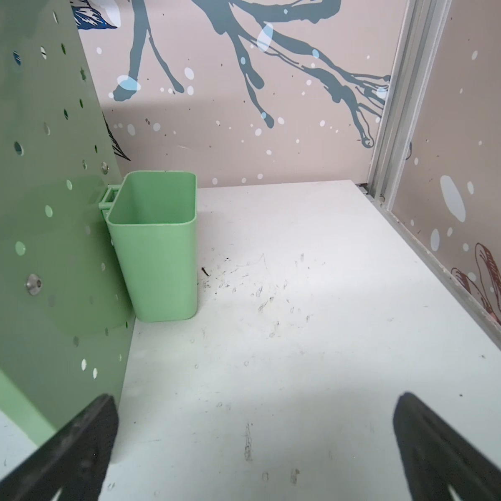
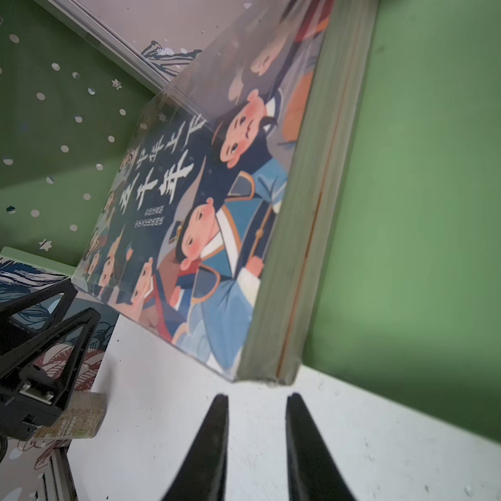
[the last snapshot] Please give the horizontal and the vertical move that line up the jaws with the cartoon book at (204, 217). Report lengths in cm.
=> Left by 2.0 cm, up by 4.6 cm.
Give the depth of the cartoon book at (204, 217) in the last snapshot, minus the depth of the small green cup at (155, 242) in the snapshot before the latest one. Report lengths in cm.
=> -8.5 cm.
